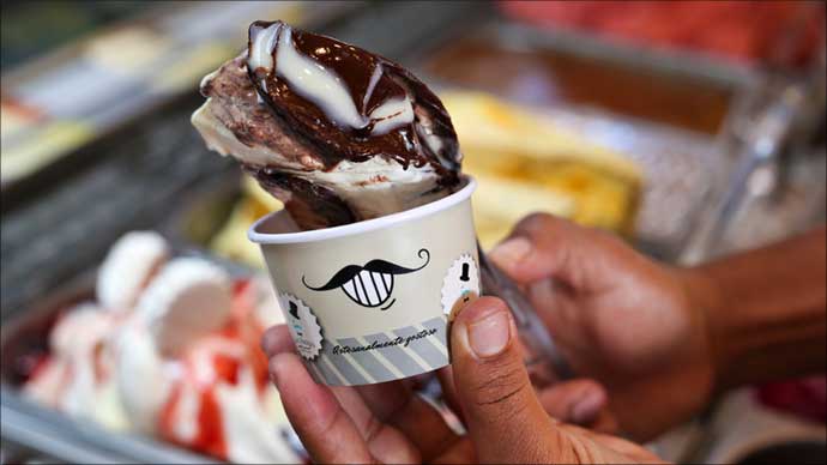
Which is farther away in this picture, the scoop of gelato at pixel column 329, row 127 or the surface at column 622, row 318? The surface at column 622, row 318.
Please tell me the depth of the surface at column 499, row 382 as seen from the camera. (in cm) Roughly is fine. Approx. 44 cm.
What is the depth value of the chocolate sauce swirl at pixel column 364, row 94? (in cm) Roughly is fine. Approx. 42 cm.
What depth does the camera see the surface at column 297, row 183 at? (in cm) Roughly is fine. Approx. 43 cm.
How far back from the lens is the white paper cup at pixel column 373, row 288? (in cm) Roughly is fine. Approx. 43 cm.
